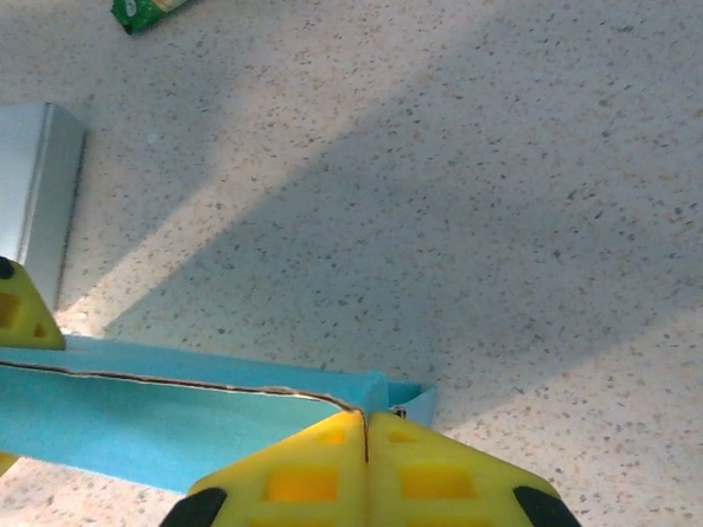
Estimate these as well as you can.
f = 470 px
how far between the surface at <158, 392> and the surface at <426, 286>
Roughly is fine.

16 cm

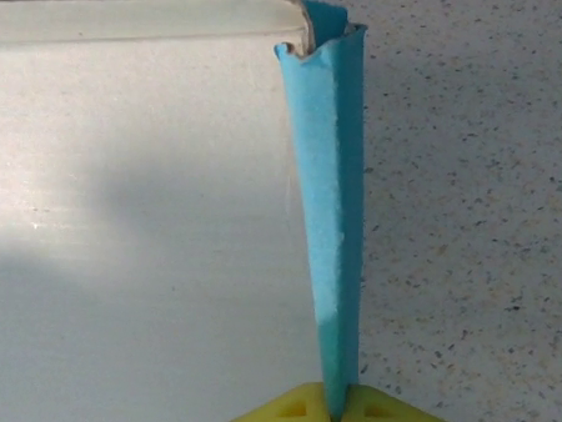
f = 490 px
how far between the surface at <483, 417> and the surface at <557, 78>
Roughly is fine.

19 cm

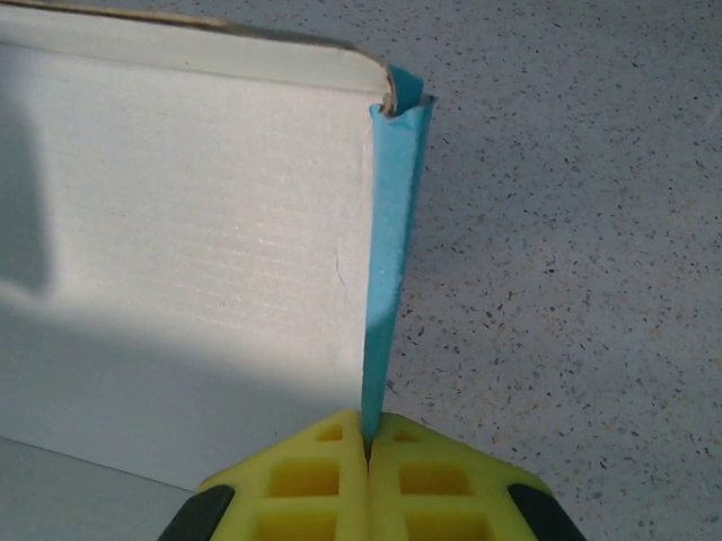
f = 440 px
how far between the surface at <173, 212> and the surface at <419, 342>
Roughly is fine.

12 cm

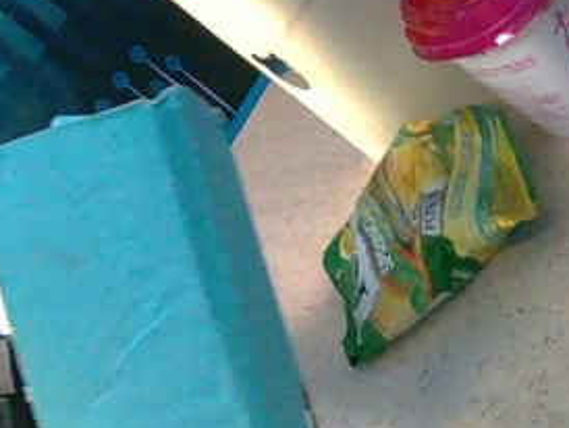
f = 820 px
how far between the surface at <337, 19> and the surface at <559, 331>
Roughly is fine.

21 cm

